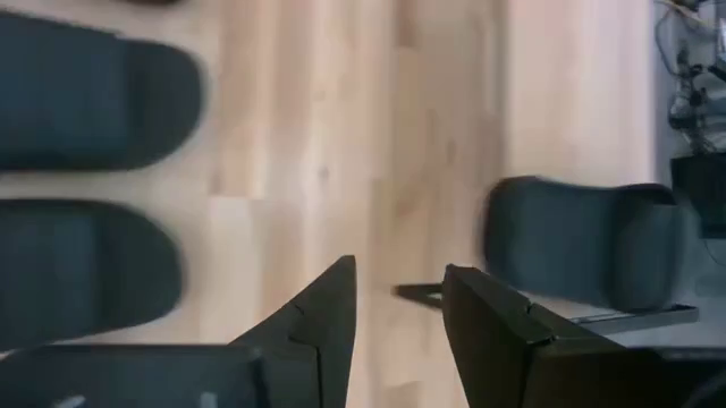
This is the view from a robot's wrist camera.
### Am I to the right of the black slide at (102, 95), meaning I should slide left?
Yep

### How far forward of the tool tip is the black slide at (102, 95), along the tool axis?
Roughly 15.0 cm

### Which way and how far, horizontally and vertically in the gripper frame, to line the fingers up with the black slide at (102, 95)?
Left by 18.0 cm / up by 4.0 cm

